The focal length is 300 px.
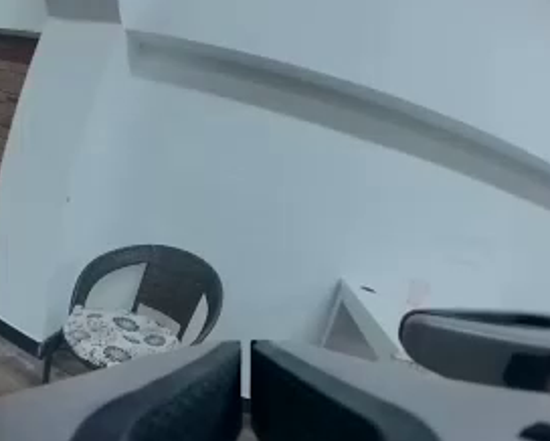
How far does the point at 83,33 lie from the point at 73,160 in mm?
537

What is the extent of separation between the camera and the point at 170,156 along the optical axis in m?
1.192

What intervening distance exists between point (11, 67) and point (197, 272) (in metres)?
1.474

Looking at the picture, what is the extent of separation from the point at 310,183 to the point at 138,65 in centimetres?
90.4

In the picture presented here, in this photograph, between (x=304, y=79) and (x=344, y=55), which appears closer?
(x=344, y=55)

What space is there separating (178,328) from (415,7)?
1.577 metres

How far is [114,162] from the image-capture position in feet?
3.890

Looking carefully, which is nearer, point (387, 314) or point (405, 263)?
point (387, 314)

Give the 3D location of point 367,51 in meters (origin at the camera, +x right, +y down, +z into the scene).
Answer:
(0.355, -0.618, 1.019)

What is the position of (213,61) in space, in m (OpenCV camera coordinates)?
(-0.250, -0.665, 1.152)

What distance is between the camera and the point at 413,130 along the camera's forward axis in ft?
3.963

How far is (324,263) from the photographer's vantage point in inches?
49.45

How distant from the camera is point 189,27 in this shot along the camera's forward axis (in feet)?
3.244

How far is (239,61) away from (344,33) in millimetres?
423

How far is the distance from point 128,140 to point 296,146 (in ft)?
2.341

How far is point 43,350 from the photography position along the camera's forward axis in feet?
3.585

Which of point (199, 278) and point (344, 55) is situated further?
point (199, 278)

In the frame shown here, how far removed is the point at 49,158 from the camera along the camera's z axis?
1.006 metres

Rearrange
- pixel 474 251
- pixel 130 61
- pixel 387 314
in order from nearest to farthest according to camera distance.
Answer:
pixel 387 314 < pixel 130 61 < pixel 474 251

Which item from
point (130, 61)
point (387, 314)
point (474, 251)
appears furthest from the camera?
point (474, 251)

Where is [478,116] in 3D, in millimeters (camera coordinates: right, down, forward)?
(806, -388, 1056)

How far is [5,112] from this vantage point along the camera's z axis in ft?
3.847

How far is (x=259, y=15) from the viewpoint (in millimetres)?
992
